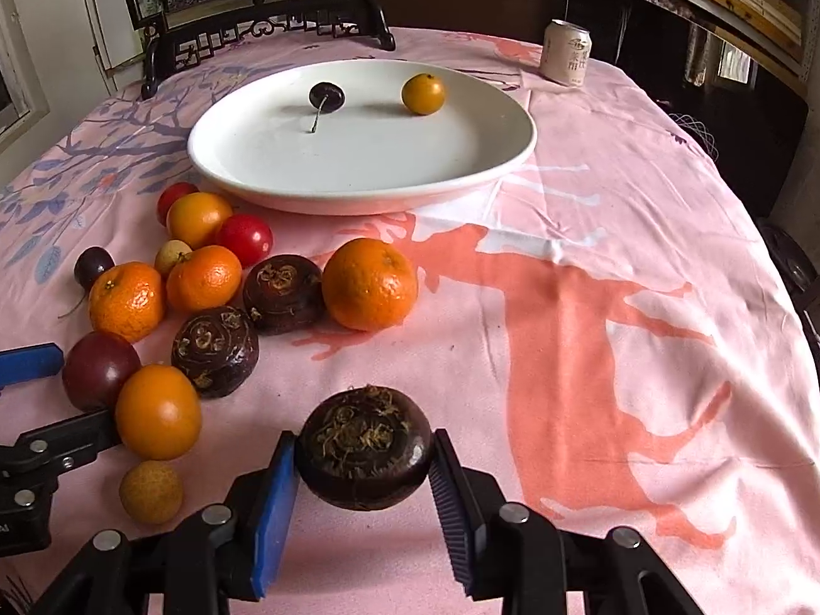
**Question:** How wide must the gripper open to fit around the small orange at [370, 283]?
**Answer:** 4 cm or so.

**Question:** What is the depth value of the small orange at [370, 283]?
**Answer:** I'd estimate 15 cm.

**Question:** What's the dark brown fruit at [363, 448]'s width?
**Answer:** Maybe 4 cm.

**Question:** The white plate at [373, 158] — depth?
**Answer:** About 25 cm.

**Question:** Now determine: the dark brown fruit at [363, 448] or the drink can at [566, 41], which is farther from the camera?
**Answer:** The drink can is the more distant one.

